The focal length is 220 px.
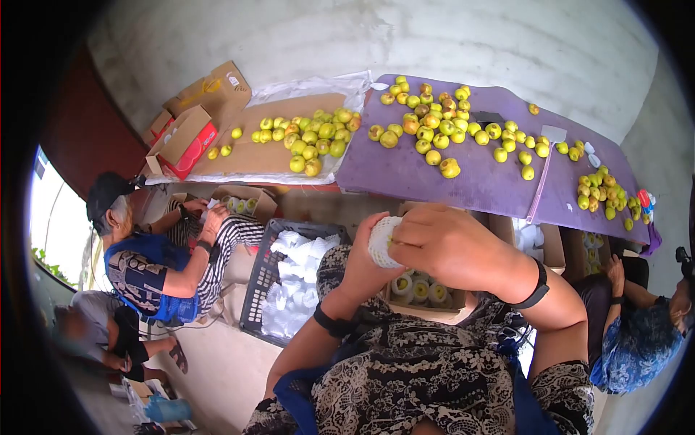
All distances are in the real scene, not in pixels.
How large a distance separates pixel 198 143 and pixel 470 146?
1.434 m

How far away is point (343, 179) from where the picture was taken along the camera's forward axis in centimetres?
75.8

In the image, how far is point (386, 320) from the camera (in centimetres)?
52.9

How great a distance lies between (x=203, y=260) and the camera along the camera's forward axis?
0.598 metres

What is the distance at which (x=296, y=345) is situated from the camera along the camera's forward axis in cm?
32.8

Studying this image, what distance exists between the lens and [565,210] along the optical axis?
1.955 ft

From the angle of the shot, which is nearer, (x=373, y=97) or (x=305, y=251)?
(x=305, y=251)

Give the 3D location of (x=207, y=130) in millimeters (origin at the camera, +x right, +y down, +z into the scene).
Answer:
(-999, -584, 1019)

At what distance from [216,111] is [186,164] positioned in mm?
604

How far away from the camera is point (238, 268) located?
111.9 centimetres

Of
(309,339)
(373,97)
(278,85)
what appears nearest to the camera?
(309,339)

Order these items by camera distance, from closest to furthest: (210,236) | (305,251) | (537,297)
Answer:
(537,297), (210,236), (305,251)

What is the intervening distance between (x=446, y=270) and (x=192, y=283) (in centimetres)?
73.9

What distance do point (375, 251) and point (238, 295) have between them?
1.079 metres

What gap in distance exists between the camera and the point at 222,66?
100.1 centimetres

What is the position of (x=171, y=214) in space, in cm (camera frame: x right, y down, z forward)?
(-97.0, -4.8, 76.7)

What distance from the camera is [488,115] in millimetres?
817

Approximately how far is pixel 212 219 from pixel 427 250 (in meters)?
0.787

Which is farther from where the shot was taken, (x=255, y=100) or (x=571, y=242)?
(x=255, y=100)

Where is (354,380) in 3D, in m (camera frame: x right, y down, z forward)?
(-0.019, 0.199, 0.233)

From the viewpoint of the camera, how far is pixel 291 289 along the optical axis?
0.883 m

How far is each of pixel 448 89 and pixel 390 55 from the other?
0.369 meters
